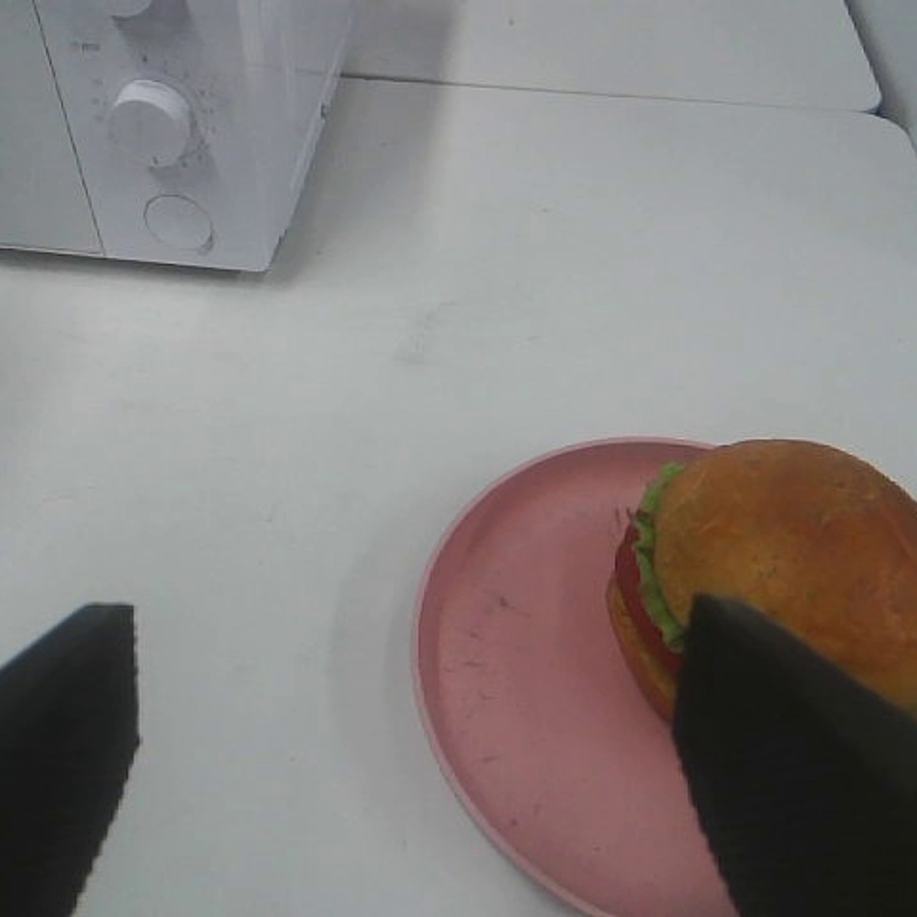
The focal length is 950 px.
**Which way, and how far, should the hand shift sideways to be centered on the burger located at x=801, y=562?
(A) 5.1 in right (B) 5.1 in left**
(A) 5.1 in right

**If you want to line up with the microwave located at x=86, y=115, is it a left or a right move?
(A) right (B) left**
(B) left

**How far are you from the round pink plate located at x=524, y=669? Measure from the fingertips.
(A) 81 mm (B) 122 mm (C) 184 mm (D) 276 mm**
(D) 276 mm

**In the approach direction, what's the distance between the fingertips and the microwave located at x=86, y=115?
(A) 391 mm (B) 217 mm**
(A) 391 mm

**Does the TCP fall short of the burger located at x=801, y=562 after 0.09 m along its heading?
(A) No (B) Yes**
(B) Yes

